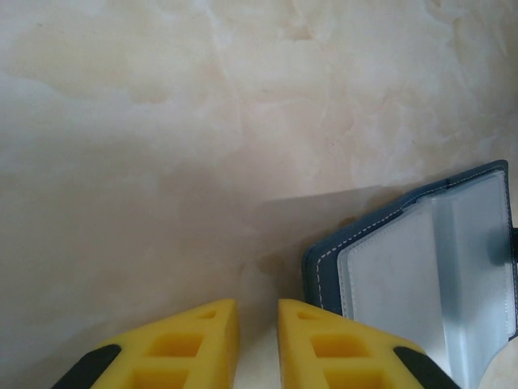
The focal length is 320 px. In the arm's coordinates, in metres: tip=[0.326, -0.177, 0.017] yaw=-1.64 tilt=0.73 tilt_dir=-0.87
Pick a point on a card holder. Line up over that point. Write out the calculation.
Card holder: at (422, 271)
Spot straight below the gripper: (249, 309)
Error right in the image: about 0.070 m
Error up in the image: about 0.007 m
Image right, in the arm's axes = (cos(yaw), sin(yaw)) = (cos(-1.64), sin(-1.64)) = (-0.069, -0.998)
Image up, in the arm's axes = (-sin(yaw), cos(yaw)) = (0.998, -0.069)
Move = error right * image right + error up * image up = 0.070 * (-0.069, -0.998) + 0.007 * (0.998, -0.069) = (0.002, -0.070) m
Target = tip + move = (0.326, -0.177) + (0.002, -0.070) = (0.328, -0.247) m
Distance to move = sqrt(0.002^2 + (-0.070)^2) = 0.070 m
Already lined up (within 0.02 m)? 0.070 >= 0.02, so no
